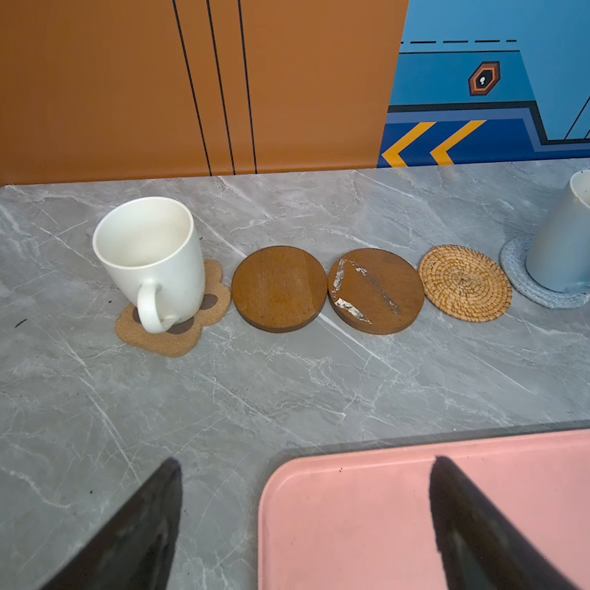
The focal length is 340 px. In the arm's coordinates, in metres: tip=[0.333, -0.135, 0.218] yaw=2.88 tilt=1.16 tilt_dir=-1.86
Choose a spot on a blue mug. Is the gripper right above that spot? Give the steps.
Blue mug: at (577, 235)
Spot straight below the gripper: (291, 546)
Gap right in the image ≈ 0.272 m
Gap up in the image ≈ 0.219 m
Image right, in the arm's axes = (cos(yaw), sin(yaw)) = (cos(2.88), sin(2.88)) = (-0.966, 0.259)
Image up, in the arm's axes = (-sin(yaw), cos(yaw)) = (-0.259, -0.966)
Move = gap right × image right + gap up × image up = 0.272 × (-0.966, 0.259) + 0.219 × (-0.259, -0.966) = (-0.319, -0.141) m
Target = tip + move = (0.333, -0.135) + (-0.319, -0.141) = (0.014, -0.276) m
Length of the move = √((-0.319)² + (-0.141)²) = 0.349 m
Lined up (within 0.02 m)? 0.349 ≥ 0.02, so no
